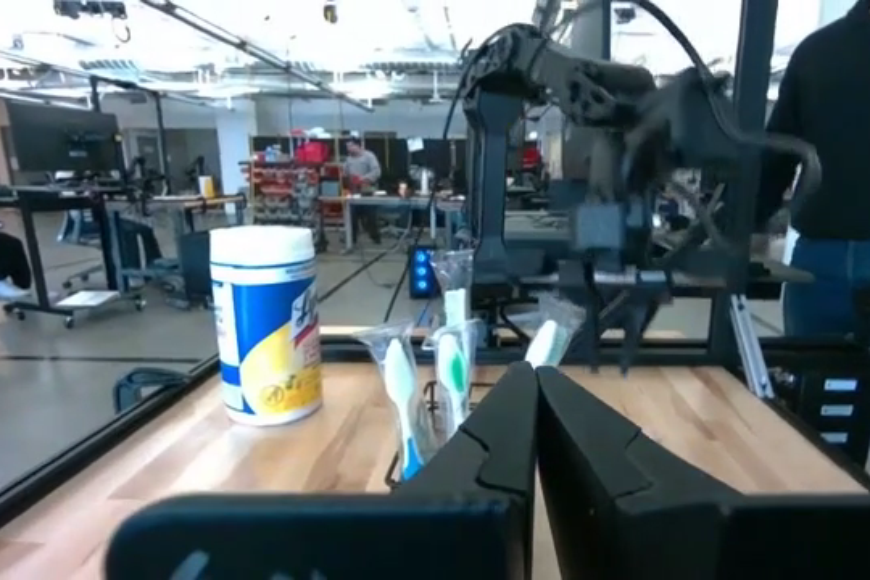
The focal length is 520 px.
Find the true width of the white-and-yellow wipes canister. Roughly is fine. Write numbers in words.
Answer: four inches
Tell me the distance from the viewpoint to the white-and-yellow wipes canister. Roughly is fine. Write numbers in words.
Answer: twenty inches
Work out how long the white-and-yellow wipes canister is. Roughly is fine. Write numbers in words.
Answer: eight inches
